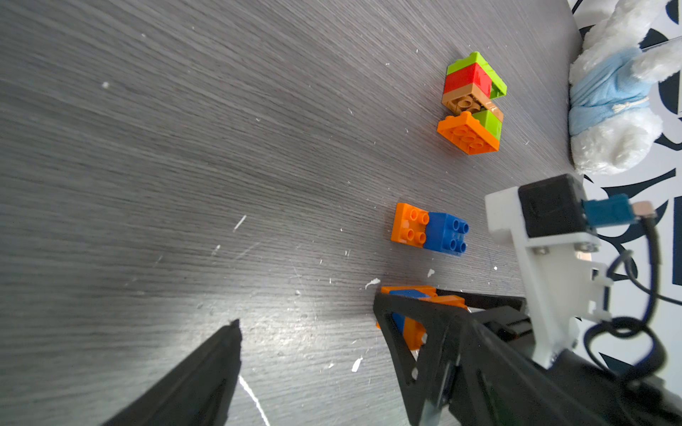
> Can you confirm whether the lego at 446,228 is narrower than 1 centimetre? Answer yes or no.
no
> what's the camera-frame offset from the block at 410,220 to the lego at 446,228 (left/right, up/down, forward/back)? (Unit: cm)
3.0 centimetres to the right, 0.6 centimetres down, 0.2 centimetres back
